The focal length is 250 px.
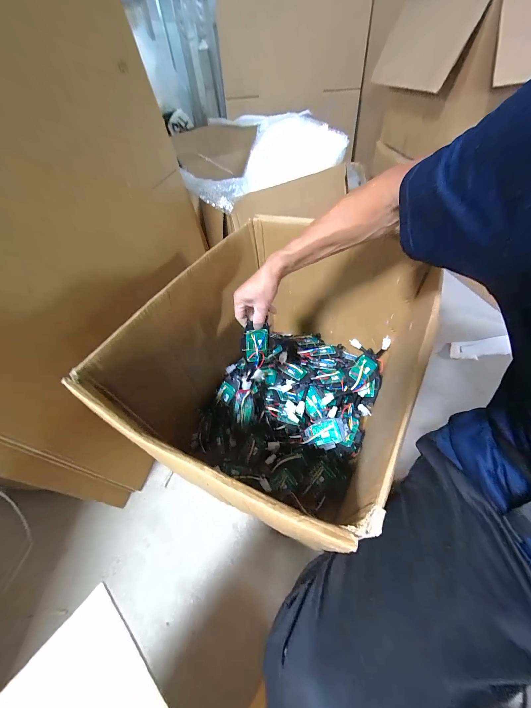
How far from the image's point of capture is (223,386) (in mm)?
751

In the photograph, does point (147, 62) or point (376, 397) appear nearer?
point (376, 397)

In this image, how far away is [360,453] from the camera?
68.1 centimetres

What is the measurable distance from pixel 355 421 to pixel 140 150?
3.358 ft

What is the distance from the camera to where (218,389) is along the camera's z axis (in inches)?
30.02

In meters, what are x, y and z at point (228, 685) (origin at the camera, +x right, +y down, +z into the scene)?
(-0.069, 0.620, 0.476)

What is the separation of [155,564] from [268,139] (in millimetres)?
1557

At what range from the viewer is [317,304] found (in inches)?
31.18

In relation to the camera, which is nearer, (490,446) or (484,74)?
(490,446)

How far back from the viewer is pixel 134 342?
1.539ft

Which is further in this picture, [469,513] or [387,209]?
[387,209]

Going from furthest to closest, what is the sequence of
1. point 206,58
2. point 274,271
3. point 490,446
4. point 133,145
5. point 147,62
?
point 206,58 > point 147,62 > point 133,145 > point 274,271 > point 490,446

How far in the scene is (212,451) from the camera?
69.7 centimetres

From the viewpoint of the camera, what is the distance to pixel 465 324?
91.7cm

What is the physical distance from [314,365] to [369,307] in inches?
9.45

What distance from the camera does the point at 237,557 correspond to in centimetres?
62.6

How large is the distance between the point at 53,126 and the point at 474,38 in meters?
1.205

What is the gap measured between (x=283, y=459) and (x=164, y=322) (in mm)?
437

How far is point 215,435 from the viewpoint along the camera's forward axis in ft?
2.370

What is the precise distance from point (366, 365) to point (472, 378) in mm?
396

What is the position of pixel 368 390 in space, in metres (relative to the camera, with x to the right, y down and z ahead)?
(0.296, 0.105, 0.730)

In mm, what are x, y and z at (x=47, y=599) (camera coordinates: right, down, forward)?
(-523, 589, 611)

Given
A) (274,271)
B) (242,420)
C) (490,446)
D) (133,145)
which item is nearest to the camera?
(490,446)
